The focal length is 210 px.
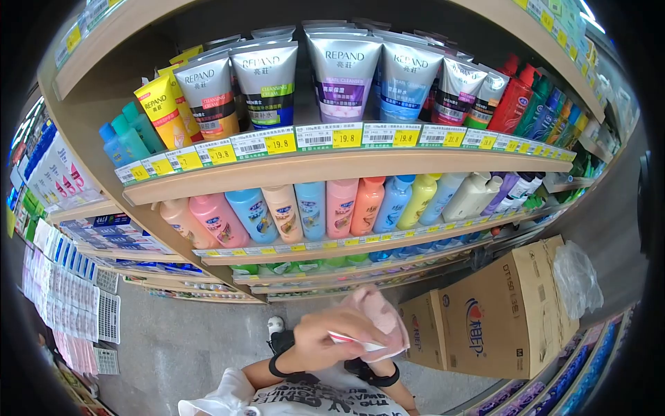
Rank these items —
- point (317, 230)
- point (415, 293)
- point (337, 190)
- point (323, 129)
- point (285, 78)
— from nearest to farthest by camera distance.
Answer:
point (285, 78), point (323, 129), point (337, 190), point (317, 230), point (415, 293)

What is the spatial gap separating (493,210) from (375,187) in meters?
0.49

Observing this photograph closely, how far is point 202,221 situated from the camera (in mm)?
386

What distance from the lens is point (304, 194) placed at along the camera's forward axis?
0.40 metres

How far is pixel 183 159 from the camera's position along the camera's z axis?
9.19 inches

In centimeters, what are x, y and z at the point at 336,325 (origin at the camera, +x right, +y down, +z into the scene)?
(0.5, 10.6, 16.5)

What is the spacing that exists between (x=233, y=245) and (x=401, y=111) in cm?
47.1

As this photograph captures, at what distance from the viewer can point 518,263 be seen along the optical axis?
1.363ft

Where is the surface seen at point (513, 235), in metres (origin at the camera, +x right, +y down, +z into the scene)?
(1.068, 0.174, 0.886)

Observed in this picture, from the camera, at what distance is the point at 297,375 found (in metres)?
0.23

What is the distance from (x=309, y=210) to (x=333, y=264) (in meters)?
0.36

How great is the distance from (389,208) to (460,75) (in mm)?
311

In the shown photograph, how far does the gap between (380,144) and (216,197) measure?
0.32m

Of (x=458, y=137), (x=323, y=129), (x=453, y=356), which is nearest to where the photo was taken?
(x=323, y=129)

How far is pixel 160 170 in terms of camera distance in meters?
0.24

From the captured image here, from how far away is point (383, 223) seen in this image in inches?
19.74

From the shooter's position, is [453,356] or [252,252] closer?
[252,252]

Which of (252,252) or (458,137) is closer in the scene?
(458,137)

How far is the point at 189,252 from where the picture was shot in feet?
1.57

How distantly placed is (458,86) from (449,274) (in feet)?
4.49

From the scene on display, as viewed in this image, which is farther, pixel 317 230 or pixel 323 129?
pixel 317 230

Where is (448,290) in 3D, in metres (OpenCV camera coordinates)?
(0.530, 0.382, 0.792)

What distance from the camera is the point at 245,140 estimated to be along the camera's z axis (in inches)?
9.15
